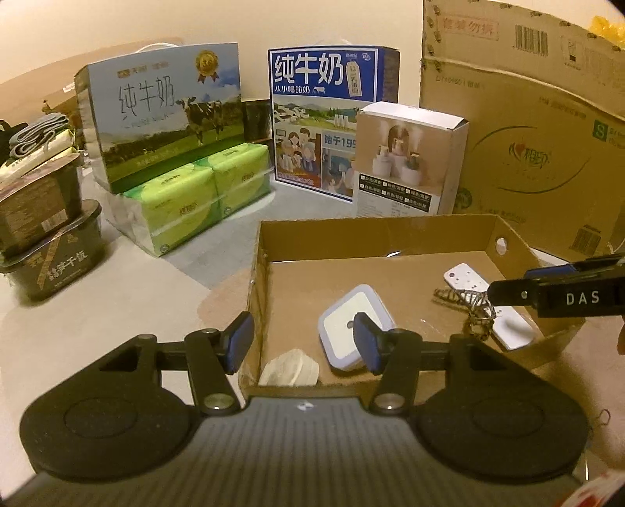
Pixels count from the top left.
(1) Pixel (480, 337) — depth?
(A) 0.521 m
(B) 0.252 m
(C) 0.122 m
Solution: B
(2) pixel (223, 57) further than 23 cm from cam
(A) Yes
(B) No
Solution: A
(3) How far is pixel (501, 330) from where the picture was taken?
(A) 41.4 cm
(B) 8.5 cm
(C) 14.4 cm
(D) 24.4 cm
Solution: D
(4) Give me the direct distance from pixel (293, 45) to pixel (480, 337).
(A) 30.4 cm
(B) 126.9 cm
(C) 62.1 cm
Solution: B
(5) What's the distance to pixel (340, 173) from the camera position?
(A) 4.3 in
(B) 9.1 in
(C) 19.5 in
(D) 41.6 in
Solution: C
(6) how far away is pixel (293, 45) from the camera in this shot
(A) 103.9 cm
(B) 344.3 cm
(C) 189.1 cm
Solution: A
